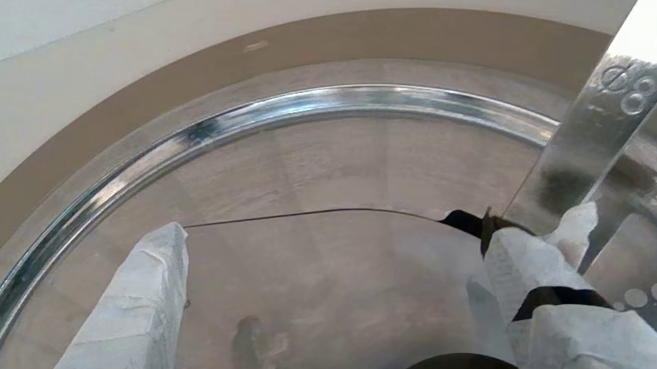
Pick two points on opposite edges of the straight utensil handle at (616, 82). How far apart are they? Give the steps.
Actual size ~ 1.4 cm
Edges: (595, 67), (654, 109)
Size in pixels = sqrt((654 - 595)**2 + (109 - 67)**2) = 72 px
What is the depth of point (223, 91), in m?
0.191
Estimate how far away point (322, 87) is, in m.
0.183
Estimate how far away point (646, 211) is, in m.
0.146
